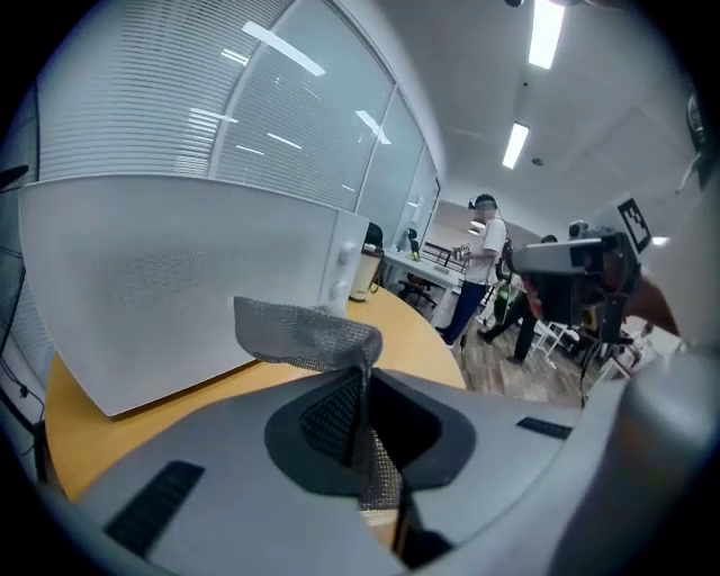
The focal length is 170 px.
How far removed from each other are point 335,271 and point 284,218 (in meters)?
0.14

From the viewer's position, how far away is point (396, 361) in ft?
1.12

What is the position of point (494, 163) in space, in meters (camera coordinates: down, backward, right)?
(-2.433, -2.379, 2.631)

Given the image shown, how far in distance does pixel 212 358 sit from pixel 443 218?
17.114 feet

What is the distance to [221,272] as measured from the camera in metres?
0.14

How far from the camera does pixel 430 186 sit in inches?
113.27

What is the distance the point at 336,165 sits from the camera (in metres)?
1.01

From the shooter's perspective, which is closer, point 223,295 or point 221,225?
point 221,225

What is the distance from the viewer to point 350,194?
4.136 ft

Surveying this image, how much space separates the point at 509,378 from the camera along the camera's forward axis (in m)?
1.43

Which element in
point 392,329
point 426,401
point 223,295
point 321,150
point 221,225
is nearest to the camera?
point 426,401

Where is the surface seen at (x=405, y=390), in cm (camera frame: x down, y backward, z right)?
(5.2, -7.5, 2.2)

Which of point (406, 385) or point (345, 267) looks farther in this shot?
point (345, 267)

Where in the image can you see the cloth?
(302, 331)

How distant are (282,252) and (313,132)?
1.02 m

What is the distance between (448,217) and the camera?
4214 mm

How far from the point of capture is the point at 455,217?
13.476 ft

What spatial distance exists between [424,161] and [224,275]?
3.01m
